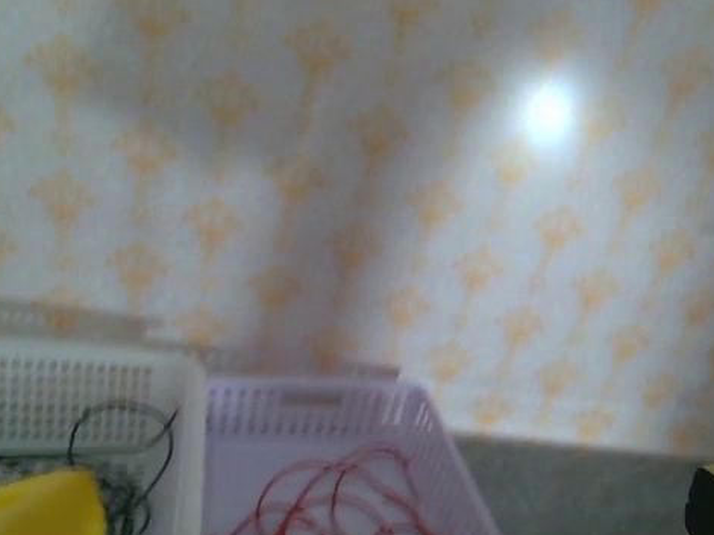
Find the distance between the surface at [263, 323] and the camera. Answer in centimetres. 66.2
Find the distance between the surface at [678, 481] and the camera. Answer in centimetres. 73.7
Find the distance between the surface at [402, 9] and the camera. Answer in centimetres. 53.0
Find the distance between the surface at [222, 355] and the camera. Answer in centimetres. 67.5
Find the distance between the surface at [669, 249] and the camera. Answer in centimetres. 65.3
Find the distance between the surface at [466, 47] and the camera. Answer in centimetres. 54.8
